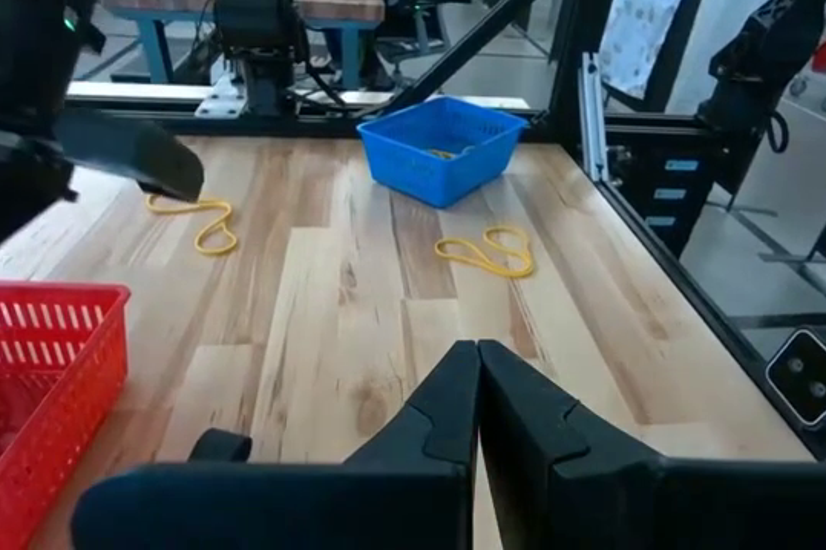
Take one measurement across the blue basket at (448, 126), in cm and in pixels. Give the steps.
True span ≈ 16.7 cm
Edge pixels: (373, 175), (526, 124)
Span in the image = √((526 − 373)² + (175 − 124)²) = 161 px
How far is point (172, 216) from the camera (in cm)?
43.3
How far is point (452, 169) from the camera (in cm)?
44.8
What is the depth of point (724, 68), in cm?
63.6
